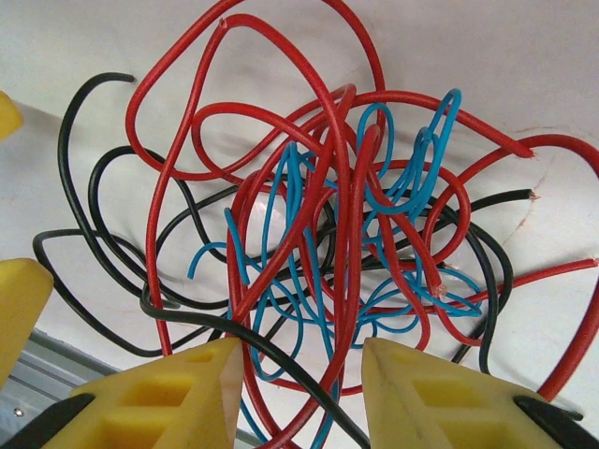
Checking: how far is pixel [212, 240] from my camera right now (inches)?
About 7.2 in.
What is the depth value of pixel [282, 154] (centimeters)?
About 12.5 cm.
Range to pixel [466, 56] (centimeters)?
About 11.9 cm.
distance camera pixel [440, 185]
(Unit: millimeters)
About 139 mm.
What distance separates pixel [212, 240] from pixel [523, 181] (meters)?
About 0.135 m.
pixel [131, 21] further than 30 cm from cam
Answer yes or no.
No.
